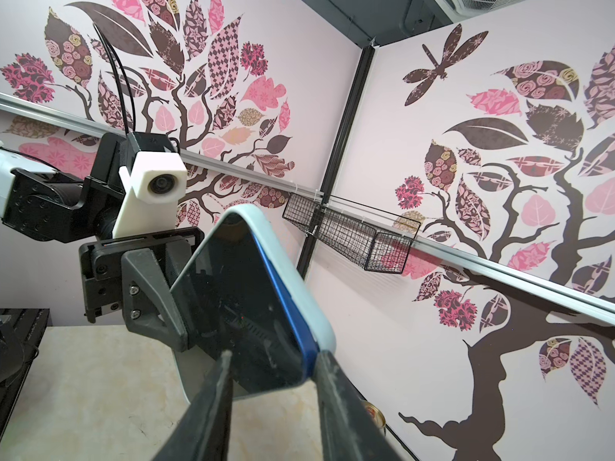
Of the phone at (235, 299) and the spot at (459, 411), the one with the larger depth is the spot at (459, 411).
Of the spot at (476, 423) and the spot at (94, 368), the more distant from the viewpoint is the spot at (476, 423).
Taking depth into account, the phone at (235, 299) and the spot at (200, 144) are 0.67 m apart.
The nearer to the camera, of the spot at (200, 144) and the spot at (322, 109), is the spot at (200, 144).
